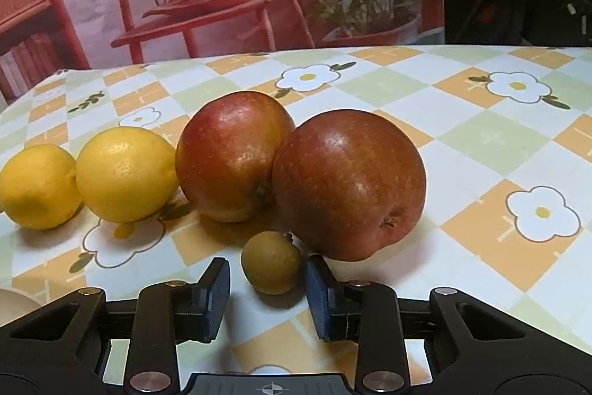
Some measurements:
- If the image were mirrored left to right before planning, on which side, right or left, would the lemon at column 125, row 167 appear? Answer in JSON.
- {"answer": "right"}
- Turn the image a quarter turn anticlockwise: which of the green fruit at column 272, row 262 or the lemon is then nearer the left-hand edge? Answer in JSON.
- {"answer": "the lemon"}
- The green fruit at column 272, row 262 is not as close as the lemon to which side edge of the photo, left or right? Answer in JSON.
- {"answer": "left"}
